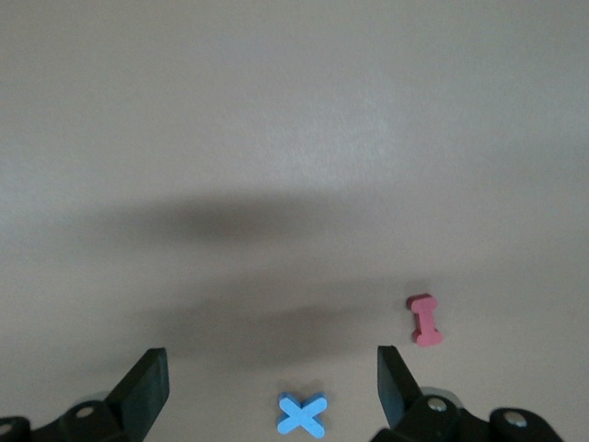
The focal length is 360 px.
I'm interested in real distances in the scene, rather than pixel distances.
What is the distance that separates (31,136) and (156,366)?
16.9 cm

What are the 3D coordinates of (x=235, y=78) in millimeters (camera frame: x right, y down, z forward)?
(-37, -86, 213)

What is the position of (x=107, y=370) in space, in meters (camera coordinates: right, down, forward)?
(-0.125, 0.098, 0.233)

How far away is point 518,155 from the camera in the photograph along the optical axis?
0.738ft

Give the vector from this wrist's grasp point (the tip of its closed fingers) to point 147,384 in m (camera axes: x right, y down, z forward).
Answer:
(-0.043, -0.001, -0.035)

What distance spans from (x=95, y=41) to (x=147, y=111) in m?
0.049

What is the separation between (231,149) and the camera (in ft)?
0.716

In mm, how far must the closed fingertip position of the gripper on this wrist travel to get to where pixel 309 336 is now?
76

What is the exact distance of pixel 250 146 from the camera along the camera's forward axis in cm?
21.9

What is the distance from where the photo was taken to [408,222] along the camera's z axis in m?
0.228

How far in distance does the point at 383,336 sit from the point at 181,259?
0.141 metres

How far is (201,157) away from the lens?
0.716ft

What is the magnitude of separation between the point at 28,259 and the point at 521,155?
0.319 meters

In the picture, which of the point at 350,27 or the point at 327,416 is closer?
the point at 350,27

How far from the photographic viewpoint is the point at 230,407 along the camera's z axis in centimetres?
24.0

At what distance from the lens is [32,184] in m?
0.216

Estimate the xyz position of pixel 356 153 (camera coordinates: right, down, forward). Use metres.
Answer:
(0.037, -0.043, 0.221)

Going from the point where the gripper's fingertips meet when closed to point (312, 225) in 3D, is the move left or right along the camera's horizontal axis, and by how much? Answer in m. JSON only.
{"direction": "right", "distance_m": 0.021}

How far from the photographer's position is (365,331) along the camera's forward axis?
23.6 centimetres

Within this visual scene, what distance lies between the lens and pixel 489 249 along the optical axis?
0.762 feet

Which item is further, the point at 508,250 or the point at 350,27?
the point at 508,250

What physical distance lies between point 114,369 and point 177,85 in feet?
0.615

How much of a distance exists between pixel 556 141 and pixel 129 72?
268 mm

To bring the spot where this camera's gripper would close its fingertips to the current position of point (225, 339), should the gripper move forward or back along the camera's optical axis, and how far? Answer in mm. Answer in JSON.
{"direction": "forward", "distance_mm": 70}
